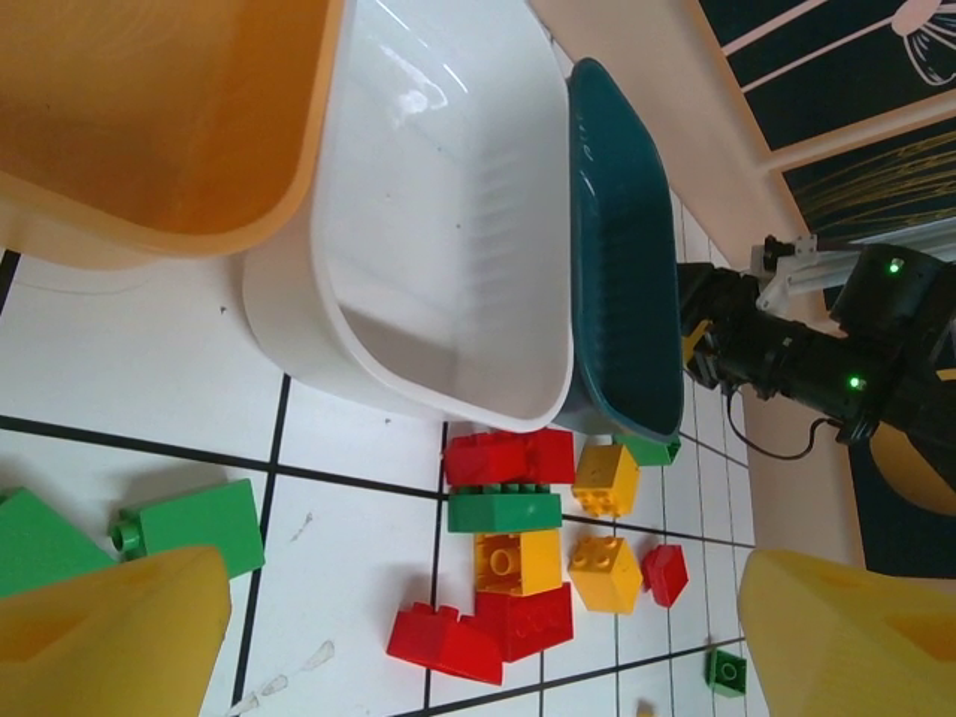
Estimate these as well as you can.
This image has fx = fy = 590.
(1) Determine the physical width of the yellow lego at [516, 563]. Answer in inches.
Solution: 1.2
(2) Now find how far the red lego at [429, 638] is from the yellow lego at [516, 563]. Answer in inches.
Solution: 2.7
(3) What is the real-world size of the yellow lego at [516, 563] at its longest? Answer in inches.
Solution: 1.9
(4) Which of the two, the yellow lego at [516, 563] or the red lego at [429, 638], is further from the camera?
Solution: yellow lego
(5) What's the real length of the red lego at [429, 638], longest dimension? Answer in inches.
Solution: 2.0
